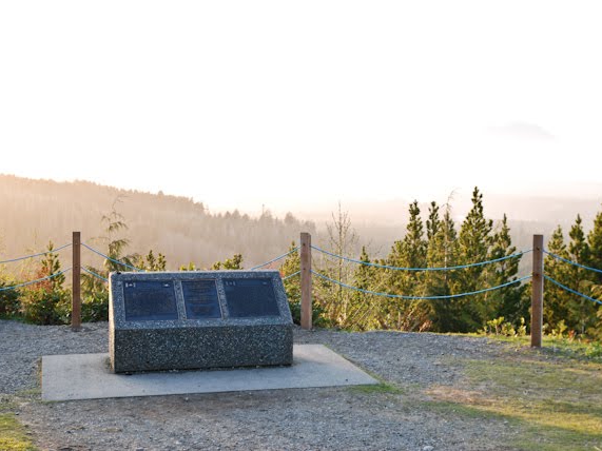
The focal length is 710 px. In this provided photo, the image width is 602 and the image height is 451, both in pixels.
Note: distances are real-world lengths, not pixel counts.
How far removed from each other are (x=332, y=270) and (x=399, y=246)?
56.9ft

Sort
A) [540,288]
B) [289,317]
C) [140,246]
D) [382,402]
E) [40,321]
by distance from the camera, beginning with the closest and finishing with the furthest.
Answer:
[382,402] → [289,317] → [540,288] → [40,321] → [140,246]

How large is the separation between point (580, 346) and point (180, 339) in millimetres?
5870

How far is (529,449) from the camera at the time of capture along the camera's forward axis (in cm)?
578

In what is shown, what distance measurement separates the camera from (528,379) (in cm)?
835

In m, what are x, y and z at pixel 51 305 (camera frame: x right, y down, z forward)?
(-4.48, 1.43, 12.77)

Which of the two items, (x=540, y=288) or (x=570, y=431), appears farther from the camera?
(x=540, y=288)

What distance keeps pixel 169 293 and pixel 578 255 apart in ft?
93.5

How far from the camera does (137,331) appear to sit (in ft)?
26.7

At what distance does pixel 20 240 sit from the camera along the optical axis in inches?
1727

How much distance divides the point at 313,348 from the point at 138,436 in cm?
408

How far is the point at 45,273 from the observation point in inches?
698

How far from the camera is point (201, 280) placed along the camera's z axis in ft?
29.0

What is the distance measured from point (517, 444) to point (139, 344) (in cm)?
431

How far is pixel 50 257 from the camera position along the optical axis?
58.5 feet

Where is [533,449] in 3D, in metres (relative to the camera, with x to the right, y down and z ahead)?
(1.89, 1.82, 5.78)

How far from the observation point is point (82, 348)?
997 cm

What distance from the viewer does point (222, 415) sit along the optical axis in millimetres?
6696

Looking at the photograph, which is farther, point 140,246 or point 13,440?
point 140,246

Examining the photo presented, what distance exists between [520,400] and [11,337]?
752 cm

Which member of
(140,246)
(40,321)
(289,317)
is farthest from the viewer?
(140,246)

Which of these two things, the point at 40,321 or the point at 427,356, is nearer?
the point at 427,356

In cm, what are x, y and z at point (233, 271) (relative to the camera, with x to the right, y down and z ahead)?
(-86, 58, 904)
